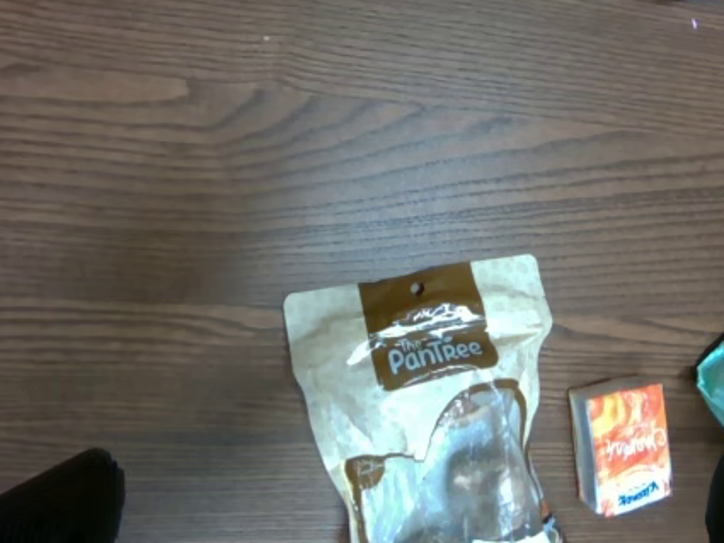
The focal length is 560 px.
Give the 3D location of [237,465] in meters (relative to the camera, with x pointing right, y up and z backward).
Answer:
(-0.070, -0.111, -0.318)

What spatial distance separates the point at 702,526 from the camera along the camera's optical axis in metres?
0.082

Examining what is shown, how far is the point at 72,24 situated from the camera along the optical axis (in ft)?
1.002

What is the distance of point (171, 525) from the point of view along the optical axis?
1.036 feet

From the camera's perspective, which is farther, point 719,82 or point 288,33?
point 719,82

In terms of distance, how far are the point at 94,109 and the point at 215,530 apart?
0.241m

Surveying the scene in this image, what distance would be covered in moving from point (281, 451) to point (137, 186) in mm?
168

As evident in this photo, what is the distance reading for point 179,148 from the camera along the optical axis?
1.024 feet

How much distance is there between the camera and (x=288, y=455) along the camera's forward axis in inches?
12.65

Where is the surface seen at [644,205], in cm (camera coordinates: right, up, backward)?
(18.3, 4.3, -34.4)

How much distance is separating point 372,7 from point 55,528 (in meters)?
0.311

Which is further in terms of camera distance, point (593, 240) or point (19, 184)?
point (593, 240)

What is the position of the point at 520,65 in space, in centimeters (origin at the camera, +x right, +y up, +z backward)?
(9.7, 12.5, -33.3)

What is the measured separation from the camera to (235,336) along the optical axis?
317mm

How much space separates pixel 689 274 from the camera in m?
0.349

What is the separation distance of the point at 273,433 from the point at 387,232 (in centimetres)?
13.3

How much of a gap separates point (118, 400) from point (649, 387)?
12.12 inches

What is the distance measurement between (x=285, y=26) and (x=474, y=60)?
0.111 metres

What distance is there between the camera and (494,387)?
30.5 centimetres

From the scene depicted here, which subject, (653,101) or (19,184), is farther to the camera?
(653,101)

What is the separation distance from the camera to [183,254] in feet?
1.027
